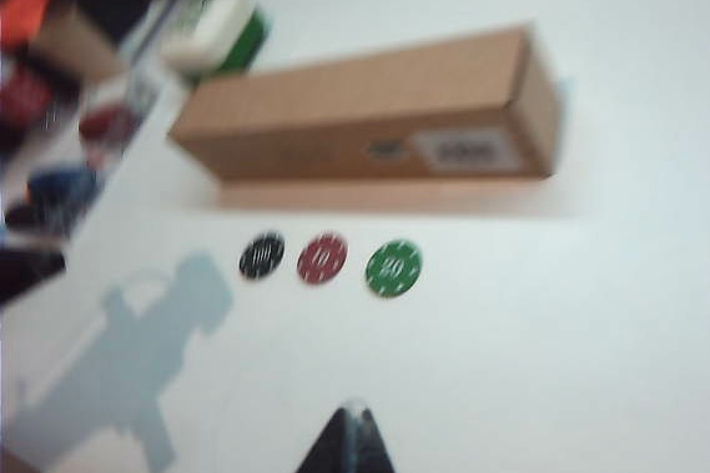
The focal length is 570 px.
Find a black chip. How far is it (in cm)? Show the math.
Pixel: (262, 256)
Endpoints: (243, 275), (281, 237)
Size in the image = sqrt((281 - 243)^2 + (275 - 237)^2) = 54 px
Real size: about 3.8 cm
Distance = focal length * real size / size in the image = 570 * 3.8 / 54 = 40.1 cm
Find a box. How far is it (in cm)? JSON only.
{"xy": [467, 106], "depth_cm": 30.5}
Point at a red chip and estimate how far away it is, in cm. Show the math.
Pixel: (322, 258)
Endpoints: (302, 278), (342, 239)
Size in the image = sqrt((342 - 302)^2 + (278 - 239)^2) = 56 px
Real size: about 3.7 cm
Distance = focal length * real size / size in the image = 570 * 3.7 / 56 = 37.7 cm
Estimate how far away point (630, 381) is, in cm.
25.2
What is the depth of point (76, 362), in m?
0.44
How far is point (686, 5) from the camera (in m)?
0.36
